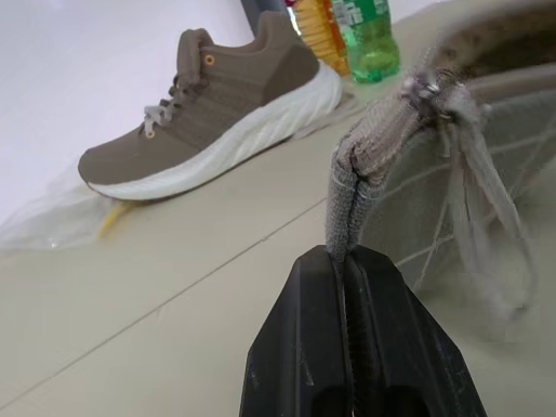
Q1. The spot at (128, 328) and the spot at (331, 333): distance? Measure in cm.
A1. around 21.1 cm

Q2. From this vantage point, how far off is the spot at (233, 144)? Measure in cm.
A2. around 39.7 cm

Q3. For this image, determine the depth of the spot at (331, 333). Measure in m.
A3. around 0.066 m

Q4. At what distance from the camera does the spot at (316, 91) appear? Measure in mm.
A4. around 407 mm

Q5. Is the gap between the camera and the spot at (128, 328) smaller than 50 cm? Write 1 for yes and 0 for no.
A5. 1

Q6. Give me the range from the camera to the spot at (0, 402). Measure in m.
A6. around 0.231 m

